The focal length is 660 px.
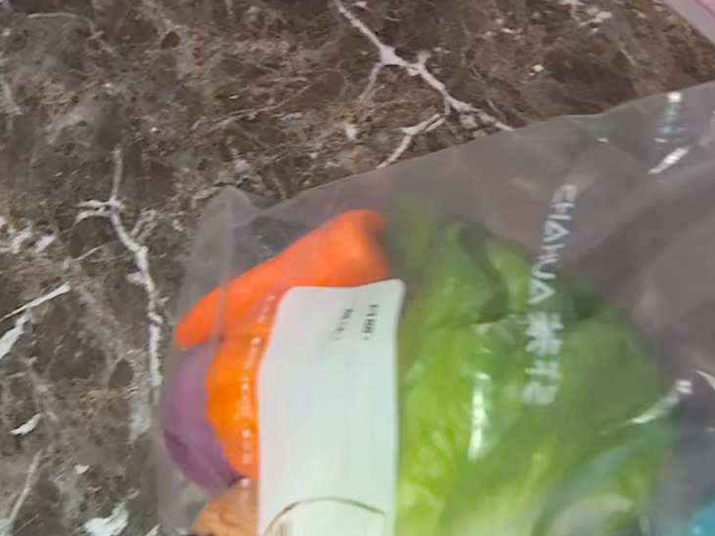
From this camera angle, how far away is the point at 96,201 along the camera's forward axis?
1.619ft

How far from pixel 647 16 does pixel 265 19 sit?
30.2 cm

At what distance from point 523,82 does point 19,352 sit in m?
0.373

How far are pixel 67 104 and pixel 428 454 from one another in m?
0.423

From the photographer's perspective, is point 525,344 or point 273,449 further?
point 273,449

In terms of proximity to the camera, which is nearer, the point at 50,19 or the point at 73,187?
the point at 73,187

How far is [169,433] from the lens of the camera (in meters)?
0.403

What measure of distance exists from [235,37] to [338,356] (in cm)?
34.8

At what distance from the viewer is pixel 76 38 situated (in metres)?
0.558

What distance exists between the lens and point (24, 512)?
422mm

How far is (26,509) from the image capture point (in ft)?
1.387

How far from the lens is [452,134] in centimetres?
45.8

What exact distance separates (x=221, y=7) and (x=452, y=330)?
408 millimetres

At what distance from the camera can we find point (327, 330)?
27.0 centimetres

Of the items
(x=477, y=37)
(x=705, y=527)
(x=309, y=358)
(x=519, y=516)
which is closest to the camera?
(x=705, y=527)

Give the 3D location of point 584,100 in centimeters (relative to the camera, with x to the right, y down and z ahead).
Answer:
(16.5, -11.3, 44.6)

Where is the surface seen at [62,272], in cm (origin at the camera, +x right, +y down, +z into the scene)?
(-18.9, 0.0, 47.7)

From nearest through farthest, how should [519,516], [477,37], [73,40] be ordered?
[519,516], [477,37], [73,40]

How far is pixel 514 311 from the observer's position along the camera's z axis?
22.1 cm

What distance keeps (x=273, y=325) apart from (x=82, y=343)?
20.6 centimetres

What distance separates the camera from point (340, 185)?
0.447 m

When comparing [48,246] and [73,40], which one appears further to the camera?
[73,40]

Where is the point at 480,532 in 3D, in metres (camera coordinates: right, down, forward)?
(0.043, 0.082, 0.225)
